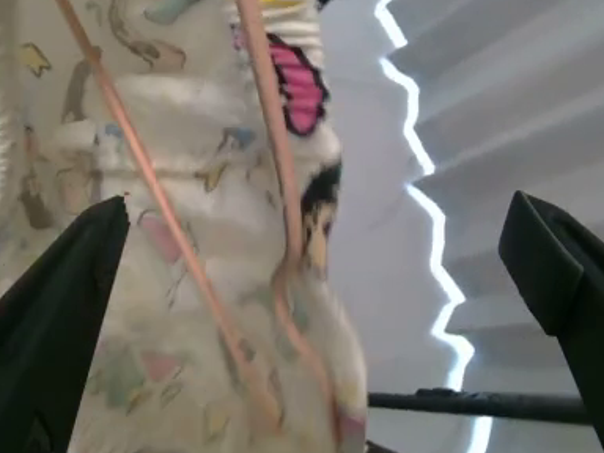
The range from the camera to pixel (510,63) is 1.29 m.
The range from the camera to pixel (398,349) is 1.35 m.
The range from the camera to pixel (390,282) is 1.39 m.
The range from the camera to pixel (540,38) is 1.22 m.
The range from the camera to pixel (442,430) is 1.35 m.
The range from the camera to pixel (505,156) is 1.31 m.
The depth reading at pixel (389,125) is 1.52 m.
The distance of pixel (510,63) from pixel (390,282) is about 0.63 m.
